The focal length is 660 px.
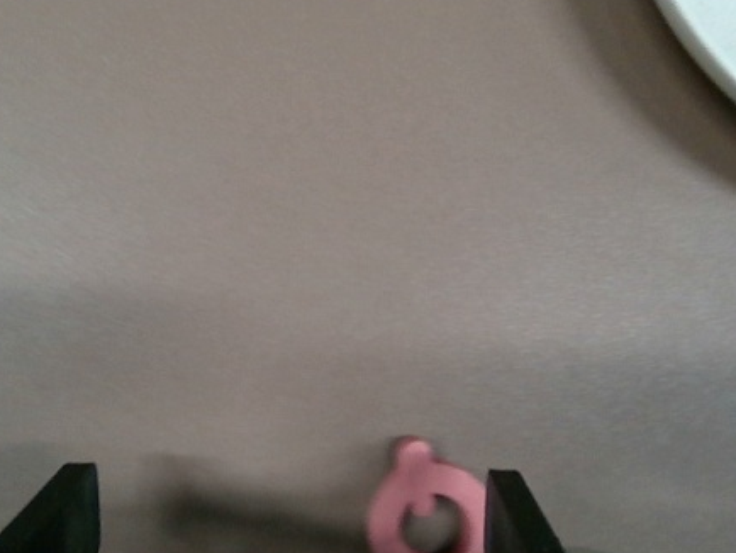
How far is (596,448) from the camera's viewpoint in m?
0.181

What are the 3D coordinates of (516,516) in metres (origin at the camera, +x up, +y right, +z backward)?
(-0.046, 0.029, -0.130)

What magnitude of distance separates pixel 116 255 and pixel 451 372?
9.5 cm

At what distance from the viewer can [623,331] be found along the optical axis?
184 mm

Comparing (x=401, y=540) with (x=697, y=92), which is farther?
(x=697, y=92)

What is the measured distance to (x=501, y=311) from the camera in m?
0.181

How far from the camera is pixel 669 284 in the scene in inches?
7.32

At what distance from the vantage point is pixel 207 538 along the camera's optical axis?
16.8 cm

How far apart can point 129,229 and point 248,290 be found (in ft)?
0.117

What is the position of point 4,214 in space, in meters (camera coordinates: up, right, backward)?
(0.016, -0.097, -0.169)

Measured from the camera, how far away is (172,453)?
16.9 centimetres

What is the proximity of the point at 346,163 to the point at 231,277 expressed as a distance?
4.4 centimetres

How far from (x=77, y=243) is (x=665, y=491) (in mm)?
171

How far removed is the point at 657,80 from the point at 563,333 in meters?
0.078

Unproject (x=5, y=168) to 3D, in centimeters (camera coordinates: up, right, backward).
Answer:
(2.9, -9.7, -17.0)

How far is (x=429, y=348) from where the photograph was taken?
17.8cm

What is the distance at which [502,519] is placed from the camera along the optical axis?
0.138 meters

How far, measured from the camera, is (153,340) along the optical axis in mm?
170

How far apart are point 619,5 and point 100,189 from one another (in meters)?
0.156
